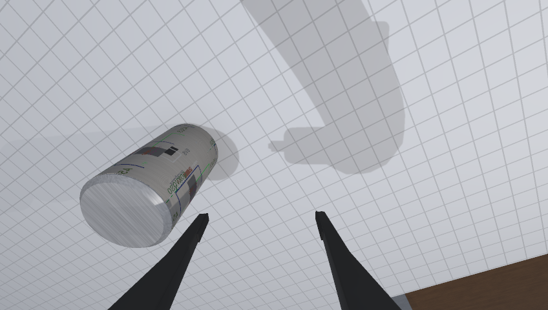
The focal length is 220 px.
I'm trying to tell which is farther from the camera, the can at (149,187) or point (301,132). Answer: point (301,132)
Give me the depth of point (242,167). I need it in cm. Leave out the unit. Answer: 27.0
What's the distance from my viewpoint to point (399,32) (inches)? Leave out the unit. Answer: 7.9
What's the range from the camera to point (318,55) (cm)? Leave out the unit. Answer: 21.2
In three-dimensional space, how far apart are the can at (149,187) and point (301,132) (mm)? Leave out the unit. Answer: 159
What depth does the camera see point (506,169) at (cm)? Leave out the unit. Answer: 25.0
